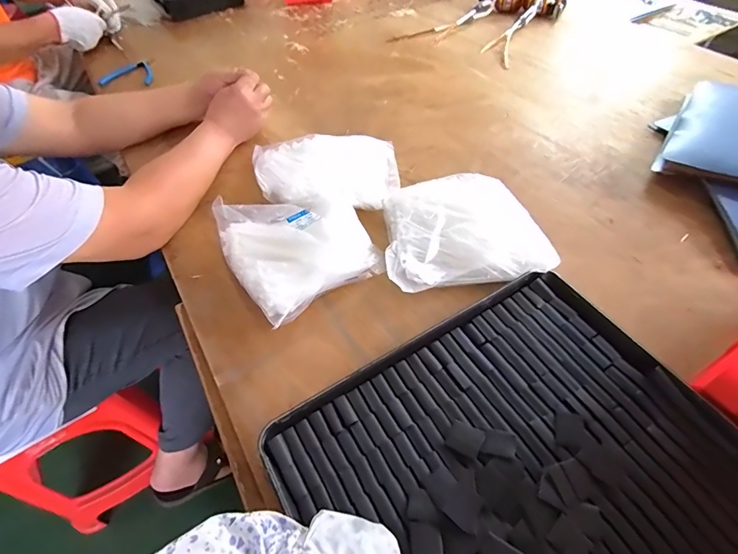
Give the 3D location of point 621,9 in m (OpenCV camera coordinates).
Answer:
(0.702, -0.743, 1.119)

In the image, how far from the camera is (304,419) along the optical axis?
1.344 ft

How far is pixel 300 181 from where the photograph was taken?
0.62 meters

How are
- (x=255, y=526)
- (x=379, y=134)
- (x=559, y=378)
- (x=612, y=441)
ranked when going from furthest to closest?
(x=379, y=134) > (x=559, y=378) > (x=612, y=441) > (x=255, y=526)

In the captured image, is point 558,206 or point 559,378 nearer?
point 559,378

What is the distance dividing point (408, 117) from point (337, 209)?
13.15 inches

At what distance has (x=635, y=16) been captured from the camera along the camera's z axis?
43.30 inches

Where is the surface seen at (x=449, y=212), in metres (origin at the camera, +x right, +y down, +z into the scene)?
(0.109, -0.087, 0.543)

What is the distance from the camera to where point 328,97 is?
0.84m

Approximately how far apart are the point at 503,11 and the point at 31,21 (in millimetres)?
1130

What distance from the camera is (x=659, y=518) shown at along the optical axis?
0.34m

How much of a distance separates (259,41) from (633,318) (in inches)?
42.15

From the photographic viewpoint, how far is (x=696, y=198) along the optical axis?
56.9cm

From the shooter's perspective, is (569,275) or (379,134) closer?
(569,275)

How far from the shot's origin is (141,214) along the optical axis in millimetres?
548

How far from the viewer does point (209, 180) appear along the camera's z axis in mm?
664

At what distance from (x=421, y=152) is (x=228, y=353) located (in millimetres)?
466

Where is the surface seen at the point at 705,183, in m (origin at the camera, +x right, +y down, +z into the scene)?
(0.478, -0.133, 0.572)

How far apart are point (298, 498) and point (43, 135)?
2.402ft

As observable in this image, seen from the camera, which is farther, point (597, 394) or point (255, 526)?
point (597, 394)

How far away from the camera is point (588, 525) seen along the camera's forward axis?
1.093 ft

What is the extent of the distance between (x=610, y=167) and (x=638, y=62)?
419 mm

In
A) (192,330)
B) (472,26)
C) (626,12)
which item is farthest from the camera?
(626,12)
